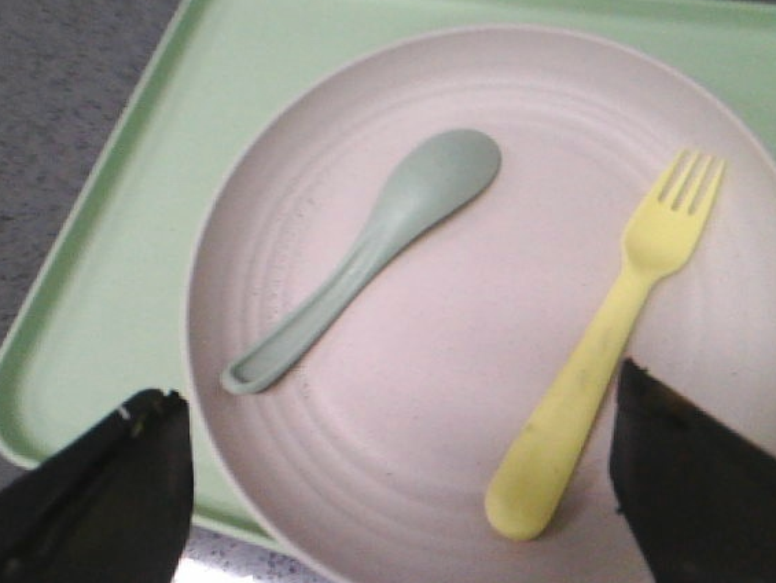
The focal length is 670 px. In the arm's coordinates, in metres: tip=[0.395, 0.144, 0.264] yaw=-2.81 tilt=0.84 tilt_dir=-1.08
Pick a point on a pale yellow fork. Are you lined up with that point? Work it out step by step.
Pale yellow fork: at (664, 230)
Going straight down, the gripper lands at: (471, 512)
Error right in the picture ≈ 0.083 m
Error up in the picture ≈ 0.099 m
Picture right, in the arm's axes = (cos(yaw), sin(yaw)) = (cos(-2.81), sin(-2.81)) = (-0.946, -0.326)
Picture up, in the arm's axes = (-sin(yaw), cos(yaw)) = (0.326, -0.946)
Move = error right × picture right + error up × picture up = 0.083 × (-0.946, -0.326) + 0.099 × (0.326, -0.946) = (-0.046, -0.121) m
Target = tip + move = (0.395, 0.144) + (-0.046, -0.121) = (0.349, 0.023) m
Length of the move = √((-0.046)² + (-0.121)²) = 0.129 m
Lined up (within 0.02 m)? 0.129 ≥ 0.02, so no
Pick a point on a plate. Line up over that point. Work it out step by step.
Plate: at (364, 459)
Going straight down, the gripper lands at: (471, 512)
Error right in the picture ≈ -0.038 m
Error up in the picture ≈ 0.019 m
Picture right, in the arm's axes = (cos(yaw), sin(yaw)) = (cos(-2.81), sin(-2.81)) = (-0.946, -0.326)
Picture up, in the arm's axes = (-sin(yaw), cos(yaw)) = (0.326, -0.946)
Move = error right × picture right + error up × picture up = -0.038 × (-0.946, -0.326) + 0.019 × (0.326, -0.946) = (0.042, -0.006) m
Target = tip + move = (0.395, 0.144) + (0.042, -0.006) = (0.437, 0.138) m
Length of the move = √(0.042² + (-0.006)²) = 0.042 m
Already lined up (within 0.02 m)? 0.042 ≥ 0.02, so no
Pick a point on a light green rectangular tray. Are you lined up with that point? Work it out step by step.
Light green rectangular tray: at (264, 26)
Going straight down, the gripper lands at: (471, 512)
Error right in the picture ≈ -0.090 m
Error up in the picture ≈ 0.240 m
Picture right, in the arm's axes = (cos(yaw), sin(yaw)) = (cos(-2.81), sin(-2.81)) = (-0.946, -0.326)
Picture up, in the arm's axes = (-sin(yaw), cos(yaw)) = (0.326, -0.946)
Move = error right × picture right + error up × picture up = -0.090 × (-0.946, -0.326) + 0.240 × (0.326, -0.946) = (0.163, -0.198) m
Target = tip + move = (0.395, 0.144) + (0.163, -0.198) = (0.558, -0.054) m
Length of the move = √(0.163² + (-0.198)²) = 0.256 m
Lined up (within 0.02 m)? 0.256 ≥ 0.02, so no
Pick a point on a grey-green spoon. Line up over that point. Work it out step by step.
Grey-green spoon: at (452, 167)
Going straight down, the gripper lands at: (471, 512)
Error right in the picture ≈ 0.004 m
Error up in the picture ≈ 0.133 m
Picture right, in the arm's axes = (cos(yaw), sin(yaw)) = (cos(-2.81), sin(-2.81)) = (-0.946, -0.326)
Picture up, in the arm's axes = (-sin(yaw), cos(yaw)) = (0.326, -0.946)
Move = error right × picture right + error up × picture up = 0.004 × (-0.946, -0.326) + 0.133 × (0.326, -0.946) = (0.040, -0.127) m
Target = tip + move = (0.395, 0.144) + (0.040, -0.127) = (0.435, 0.017) m
Length of the move = √(0.040² + (-0.127)²) = 0.133 m
Already lined up (within 0.02 m)? 0.133 ≥ 0.02, so no
